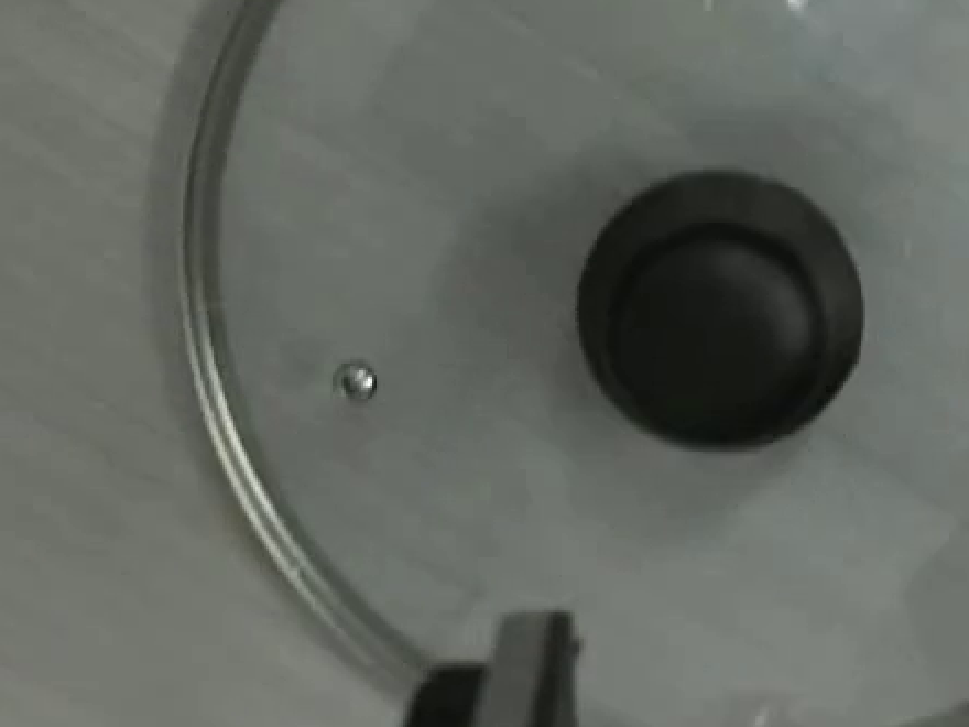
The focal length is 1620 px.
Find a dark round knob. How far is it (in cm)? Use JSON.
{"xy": [716, 296], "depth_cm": 31.9}
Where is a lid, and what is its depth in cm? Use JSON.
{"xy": [736, 203], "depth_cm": 32.3}
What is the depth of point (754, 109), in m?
0.361
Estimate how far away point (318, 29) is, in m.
0.362
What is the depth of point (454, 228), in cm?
37.3
